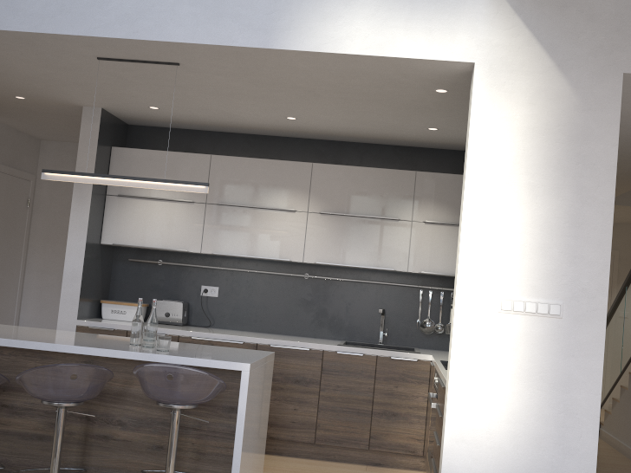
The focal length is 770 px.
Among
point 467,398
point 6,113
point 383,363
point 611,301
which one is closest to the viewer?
point 467,398

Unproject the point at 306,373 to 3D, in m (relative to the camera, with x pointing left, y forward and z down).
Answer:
(0.07, 5.71, 1.02)

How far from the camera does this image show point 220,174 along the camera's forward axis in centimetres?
618

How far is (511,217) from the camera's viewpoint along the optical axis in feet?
12.7

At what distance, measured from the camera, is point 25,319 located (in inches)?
309

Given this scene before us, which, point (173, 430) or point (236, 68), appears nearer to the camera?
point (173, 430)

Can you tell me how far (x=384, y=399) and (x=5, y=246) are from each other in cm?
407

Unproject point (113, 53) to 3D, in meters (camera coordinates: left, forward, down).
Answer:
(1.16, 4.46, -1.06)

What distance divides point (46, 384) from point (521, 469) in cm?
238

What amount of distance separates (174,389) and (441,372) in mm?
1565

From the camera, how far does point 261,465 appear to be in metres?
4.61

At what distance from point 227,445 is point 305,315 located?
229 centimetres

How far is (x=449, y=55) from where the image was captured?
3961 mm

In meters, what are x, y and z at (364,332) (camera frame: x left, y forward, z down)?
(-0.40, 6.28, 0.78)

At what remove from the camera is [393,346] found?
6.11 m

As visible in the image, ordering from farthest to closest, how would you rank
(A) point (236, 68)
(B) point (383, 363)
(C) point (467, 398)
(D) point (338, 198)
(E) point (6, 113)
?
(E) point (6, 113), (D) point (338, 198), (B) point (383, 363), (A) point (236, 68), (C) point (467, 398)

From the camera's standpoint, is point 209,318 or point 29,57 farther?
point 209,318

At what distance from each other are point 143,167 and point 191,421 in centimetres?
270

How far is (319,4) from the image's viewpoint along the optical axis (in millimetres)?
4053

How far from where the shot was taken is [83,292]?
6.00 metres

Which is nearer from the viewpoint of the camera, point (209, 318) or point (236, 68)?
point (236, 68)

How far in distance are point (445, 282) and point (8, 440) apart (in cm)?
346

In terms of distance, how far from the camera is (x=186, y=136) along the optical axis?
656 cm
